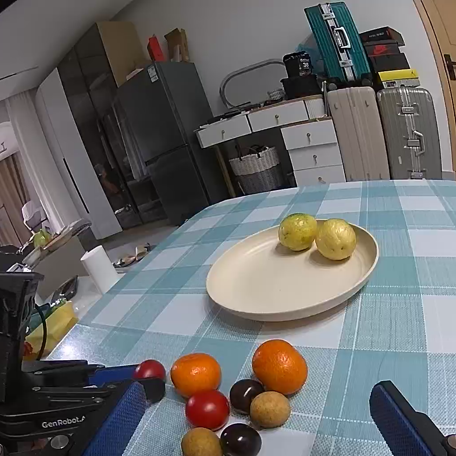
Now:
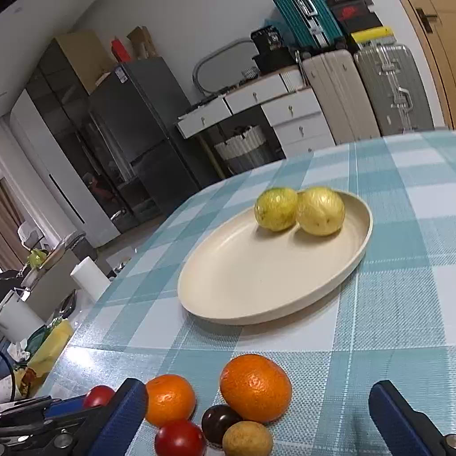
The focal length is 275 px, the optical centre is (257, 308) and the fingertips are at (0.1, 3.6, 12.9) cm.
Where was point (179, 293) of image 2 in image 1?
[208, 289]
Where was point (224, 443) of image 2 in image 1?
[253, 407]
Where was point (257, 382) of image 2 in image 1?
[287, 359]
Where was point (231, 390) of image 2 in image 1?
[263, 364]
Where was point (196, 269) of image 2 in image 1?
[222, 271]
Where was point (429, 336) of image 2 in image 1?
[414, 345]
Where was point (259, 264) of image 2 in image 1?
[278, 275]
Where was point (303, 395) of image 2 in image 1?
[314, 379]
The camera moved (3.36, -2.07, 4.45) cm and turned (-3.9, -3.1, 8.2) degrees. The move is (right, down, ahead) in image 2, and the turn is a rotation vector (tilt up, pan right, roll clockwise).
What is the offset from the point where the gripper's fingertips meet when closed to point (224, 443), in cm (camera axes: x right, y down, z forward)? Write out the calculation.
In image 1: (253, 407)
Lens distortion: too large to triangulate
Depth ≈ 13.8 cm
Right of the camera ≈ -1.8 cm
Down from the camera ≈ 7.5 cm
Offset = (right, down, depth) - fingertips = (-1.8, 7.5, 13.8) - (0.1, 3.6, 12.9) = (-1.9, 3.9, 0.9) cm
Between the fingers? no
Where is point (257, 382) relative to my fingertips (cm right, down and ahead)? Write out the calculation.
In image 1: (287, 359)
Lens distortion: small
Corrected for the turn = (287, 359) rotated by (3.9, 3.1, -8.2) degrees = (307, 334)
Disparity in x = 307 - 257 = 50 px
Pixels from centre = 307 - 257 = 50 px
Depth = (focal length · move right - pixels from centre · move ahead) / disparity = (275 · 3.36 - 50 · 4.45) / 50 = (924 - 222.5) / 50 = 701.5 / 50 = 14.0 cm
Right of the camera = (x - centre x) · depth / focal length = (257 - 257) · 14.0 / 275 = 0.0 cm
Down from the camera = (y - centre y) · depth / focal length = (382 - 308) · 14.0 / 275 = 3.8 cm
Offset = (right, down, depth) - fingertips = (0.0, 3.8, 14.0) - (0.1, 3.6, 12.9) = (-0.1, 0.2, 1.1) cm
Between the fingers? maybe
